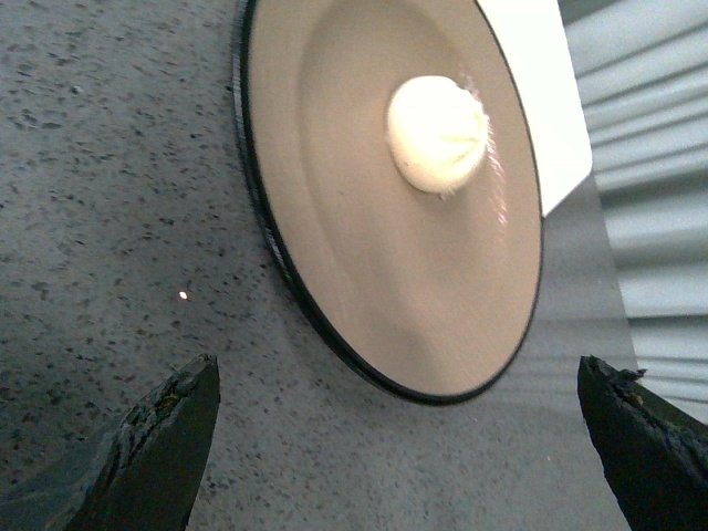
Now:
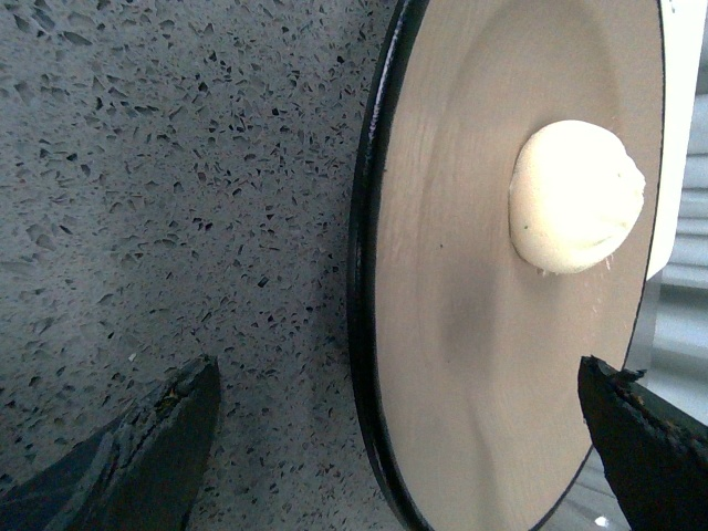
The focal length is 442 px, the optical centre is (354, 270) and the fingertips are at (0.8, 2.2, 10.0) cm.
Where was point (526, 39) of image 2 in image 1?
[359, 29]
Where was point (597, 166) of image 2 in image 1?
[439, 105]
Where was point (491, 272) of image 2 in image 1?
[395, 207]
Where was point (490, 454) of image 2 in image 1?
[435, 335]
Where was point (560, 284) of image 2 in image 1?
[464, 204]
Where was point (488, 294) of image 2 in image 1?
[398, 223]
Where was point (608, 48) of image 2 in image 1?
[433, 18]
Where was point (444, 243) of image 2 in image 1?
[343, 192]
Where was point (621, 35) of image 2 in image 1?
[438, 8]
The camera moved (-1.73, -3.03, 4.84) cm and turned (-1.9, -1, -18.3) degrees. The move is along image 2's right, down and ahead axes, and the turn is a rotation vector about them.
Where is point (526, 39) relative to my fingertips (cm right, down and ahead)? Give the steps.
In image 1: (359, 29)
Lens distortion: small
With the camera's turn undone = (359, 29) rotated by (1.9, 1, 18.3) degrees = (446, 25)
Shift in x = 446 − 526 = -80 px
Pixels from centre = 446 − 354 = 92 px
Depth = (focal length × move right − pixels from centre × move ahead) / shift = (442 × (-1.73) − 92 × 4.84) / (-80) = (-764.66 − 445.28) / (-80) = -1209.94 / (-80) = 15.1 cm
Right of the camera = (x − centre x) × depth / focal length = (526 − 354) × 15.1 / 442 = 5.9 cm
Down from the camera = (y − centre y) × depth / focal length = (39 − 270) × 15.1 / 442 = -7.9 cm
From the fingertips = (right, down, depth) − fingertips = (5.9, -7.9, 15.1) − (0.8, 2.2, 10.0) = (5.1, -10.1, 5.1) cm
If I closed now, would that point be between the fingertips? no
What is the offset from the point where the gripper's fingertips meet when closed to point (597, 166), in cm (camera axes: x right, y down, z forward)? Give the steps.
In image 1: (439, 105)
Lens distortion: small
With the camera's turn undone = (439, 105) rotated by (1.9, 1, 18.3) degrees = (499, 125)
Shift in x = 499 − 597 = -98 px
Pixels from centre = 499 − 354 = 145 px
Depth = (focal length × move right − pixels from centre × move ahead) / shift = (442 × (-1.73) − 145 × 4.84) / (-98) = (-764.66 − 701.8) / (-98) = -1466.46 / (-98) = 15.0 cm
Right of the camera ≈ 8.4 cm
Down from the camera ≈ -3.6 cm
From the fingertips = (right, down, depth) − fingertips = (8.4, -3.6, 15.0) − (0.8, 2.2, 10.0) = (7.6, -5.8, 5.0) cm
If I closed now, would that point be between the fingertips? no
